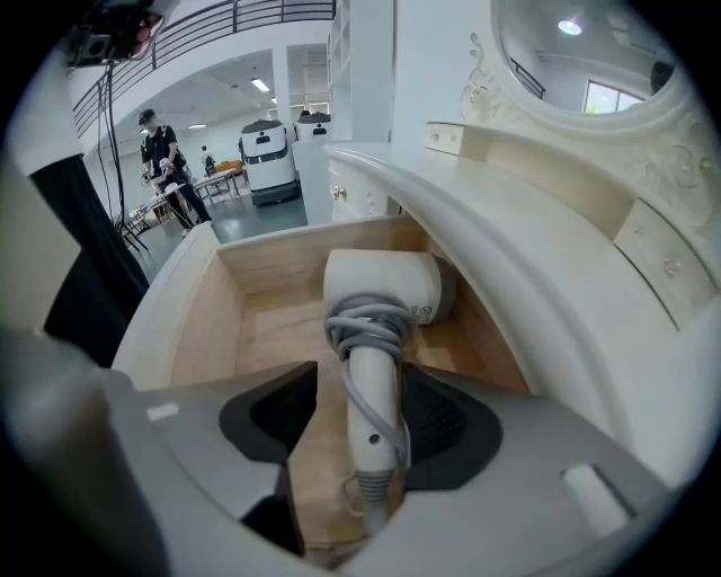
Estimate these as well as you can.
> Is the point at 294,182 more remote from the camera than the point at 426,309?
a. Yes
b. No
a.
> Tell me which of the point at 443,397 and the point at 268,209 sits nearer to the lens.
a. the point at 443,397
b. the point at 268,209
a.
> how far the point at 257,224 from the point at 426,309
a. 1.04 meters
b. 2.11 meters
b.
